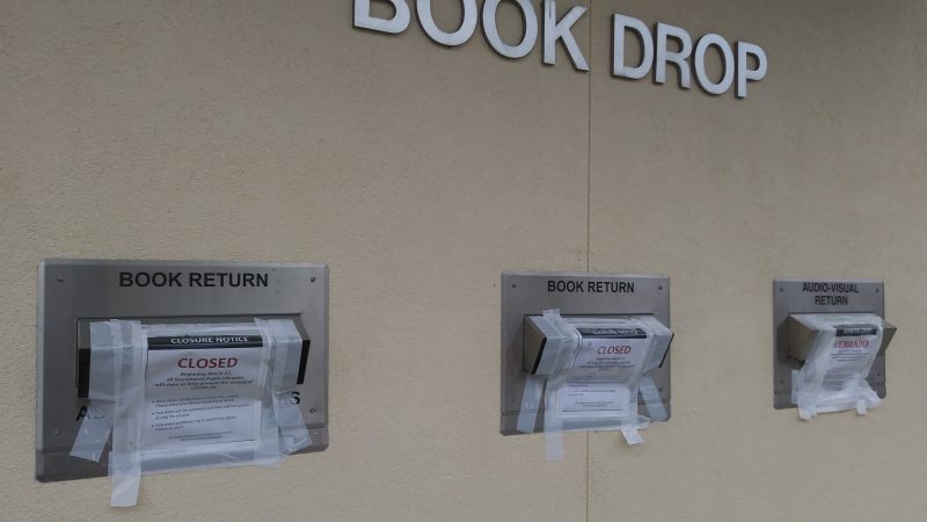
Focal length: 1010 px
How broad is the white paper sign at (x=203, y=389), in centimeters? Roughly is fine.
23 centimeters
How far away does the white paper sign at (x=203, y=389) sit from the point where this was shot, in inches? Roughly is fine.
72 inches
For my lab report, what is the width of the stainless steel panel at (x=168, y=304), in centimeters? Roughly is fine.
52 centimeters
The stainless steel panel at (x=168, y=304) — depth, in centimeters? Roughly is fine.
182 centimeters
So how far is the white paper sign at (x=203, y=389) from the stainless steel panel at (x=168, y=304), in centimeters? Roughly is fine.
17 centimeters
